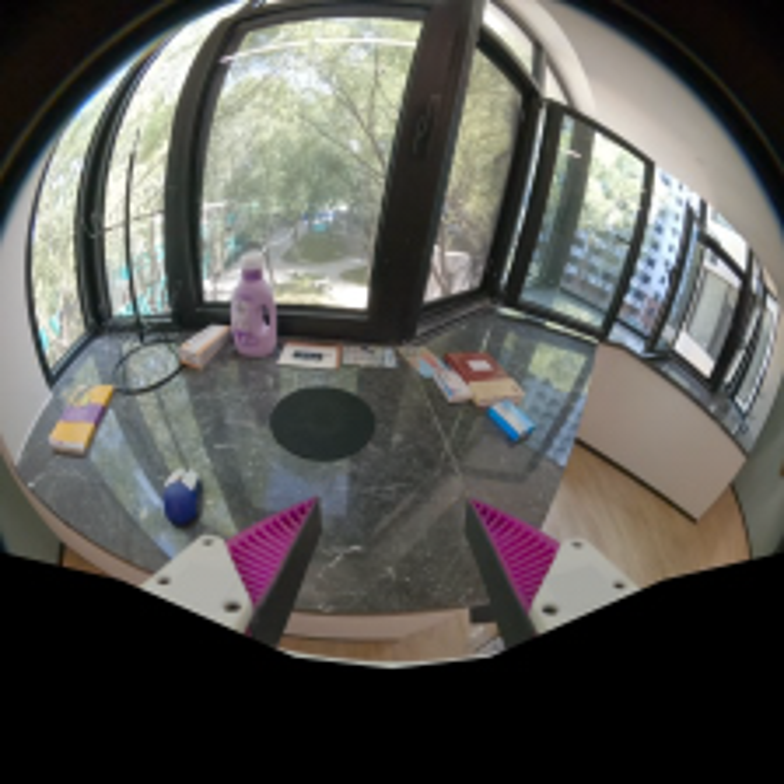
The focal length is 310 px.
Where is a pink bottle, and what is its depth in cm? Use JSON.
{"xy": [253, 309], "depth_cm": 68.6}
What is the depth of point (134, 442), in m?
0.459
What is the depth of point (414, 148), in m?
0.532
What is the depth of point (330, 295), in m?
0.854
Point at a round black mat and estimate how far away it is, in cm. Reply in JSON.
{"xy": [320, 425], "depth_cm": 61.2}
